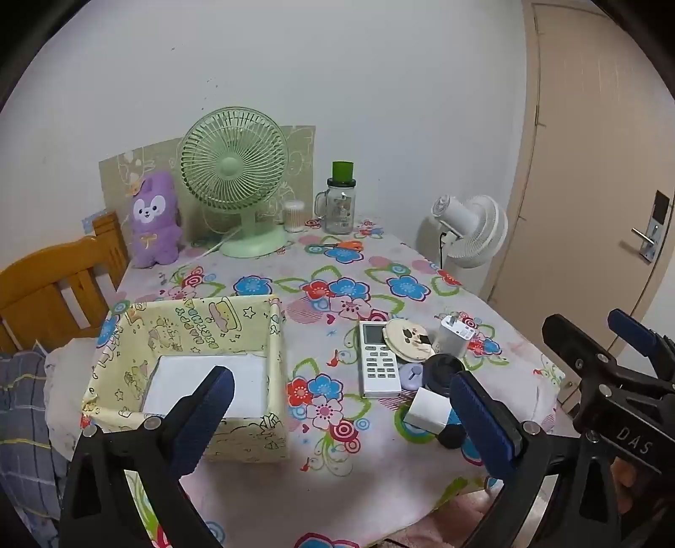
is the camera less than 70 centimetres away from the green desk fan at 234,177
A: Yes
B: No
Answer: A
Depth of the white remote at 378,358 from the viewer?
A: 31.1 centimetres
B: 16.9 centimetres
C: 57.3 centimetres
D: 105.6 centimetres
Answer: A
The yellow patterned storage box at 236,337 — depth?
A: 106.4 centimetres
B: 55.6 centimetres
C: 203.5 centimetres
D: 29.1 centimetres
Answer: D
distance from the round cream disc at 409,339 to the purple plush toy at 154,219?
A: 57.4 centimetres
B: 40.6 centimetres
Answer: A
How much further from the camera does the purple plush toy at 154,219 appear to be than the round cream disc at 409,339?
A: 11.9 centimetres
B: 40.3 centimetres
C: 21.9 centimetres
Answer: A
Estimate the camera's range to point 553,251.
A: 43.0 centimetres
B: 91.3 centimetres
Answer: B
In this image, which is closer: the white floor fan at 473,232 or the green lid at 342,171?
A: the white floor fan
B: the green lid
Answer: B
